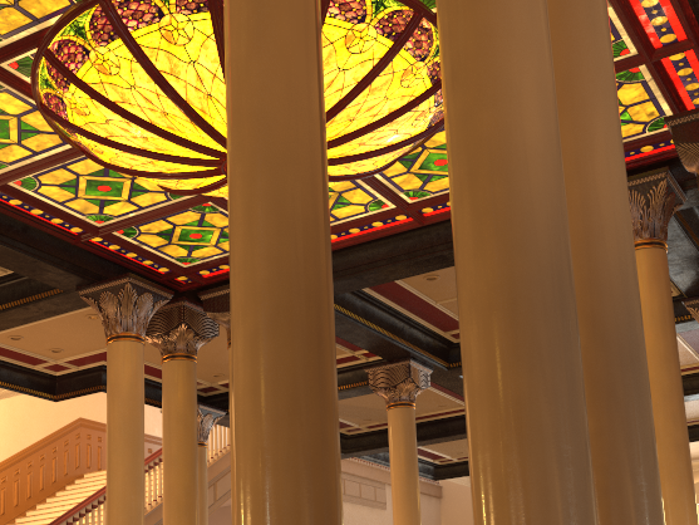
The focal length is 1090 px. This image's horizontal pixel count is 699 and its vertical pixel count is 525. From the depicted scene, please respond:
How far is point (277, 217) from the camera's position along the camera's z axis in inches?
144

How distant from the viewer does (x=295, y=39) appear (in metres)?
3.92

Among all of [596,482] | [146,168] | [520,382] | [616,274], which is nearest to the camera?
[520,382]

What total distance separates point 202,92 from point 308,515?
14.0 ft

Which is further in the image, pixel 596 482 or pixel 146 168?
pixel 146 168

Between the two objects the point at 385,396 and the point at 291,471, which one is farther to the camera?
the point at 385,396

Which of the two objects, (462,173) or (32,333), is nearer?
(462,173)

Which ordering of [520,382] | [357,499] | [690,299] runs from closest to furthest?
1. [520,382]
2. [690,299]
3. [357,499]

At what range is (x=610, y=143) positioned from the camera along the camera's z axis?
4.13 m

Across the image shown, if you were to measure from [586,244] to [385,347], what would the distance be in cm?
908

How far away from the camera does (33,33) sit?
7.19 meters

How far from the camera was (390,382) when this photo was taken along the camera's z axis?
1345cm

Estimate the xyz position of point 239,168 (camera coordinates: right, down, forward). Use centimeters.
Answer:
(-38, -31, 378)

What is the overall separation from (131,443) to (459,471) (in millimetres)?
12645

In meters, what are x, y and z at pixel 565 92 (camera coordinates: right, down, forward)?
(0.80, -0.62, 4.19)

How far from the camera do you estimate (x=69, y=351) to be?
44.0ft

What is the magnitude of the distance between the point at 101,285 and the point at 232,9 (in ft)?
22.3

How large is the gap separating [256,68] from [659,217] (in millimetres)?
5843

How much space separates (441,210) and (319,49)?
6160mm

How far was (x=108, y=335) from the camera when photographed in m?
10.4

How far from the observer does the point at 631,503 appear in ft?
11.9

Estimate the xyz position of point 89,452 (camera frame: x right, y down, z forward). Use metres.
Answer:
(-5.13, 3.79, 21.53)

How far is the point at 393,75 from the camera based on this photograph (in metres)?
7.30
